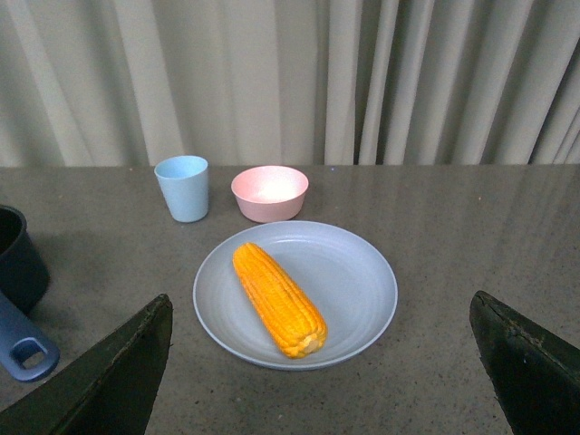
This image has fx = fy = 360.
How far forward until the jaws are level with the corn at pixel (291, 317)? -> 17.3 cm
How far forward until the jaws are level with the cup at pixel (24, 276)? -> 23.6 cm
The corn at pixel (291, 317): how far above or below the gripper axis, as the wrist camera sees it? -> Down by 17.8 cm
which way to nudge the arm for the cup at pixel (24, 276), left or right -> Left
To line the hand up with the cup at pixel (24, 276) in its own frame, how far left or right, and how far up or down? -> Left by 30.3 cm / down by 18.2 cm
